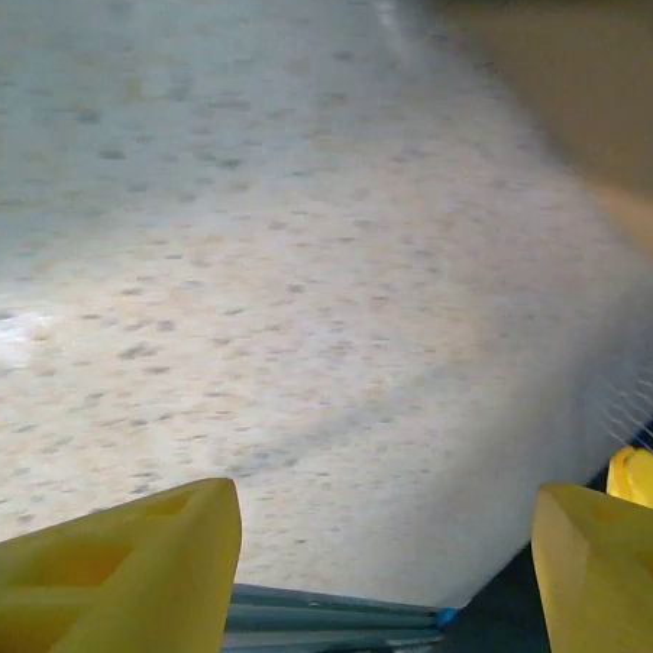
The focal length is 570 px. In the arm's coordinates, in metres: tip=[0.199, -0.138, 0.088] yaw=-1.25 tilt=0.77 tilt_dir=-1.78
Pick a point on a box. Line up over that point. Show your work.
Box: at (639, 74)
Going straight down, the gripper lands at: (180, 266)
Offset right in the image ≈ 0.089 m
Offset up in the image ≈ 0.038 m
Image right, in the arm's axes = (cos(yaw), sin(yaw)) = (cos(-1.25), sin(-1.25)) = (0.315, -0.949)
Image up, in the arm's axes = (-sin(yaw), cos(yaw)) = (0.949, 0.315)
Move = offset right * image right + offset up * image up = 0.089 * (0.315, -0.949) + 0.038 * (0.949, 0.315) = (0.064, -0.072) m
Goal = tip + move = (0.199, -0.138) + (0.064, -0.072) = (0.263, -0.210) m
Length of the move = sqrt(0.064^2 + (-0.072)^2) = 0.096 m
Lined up already (within 0.02 m)? 0.096 >= 0.02, so no
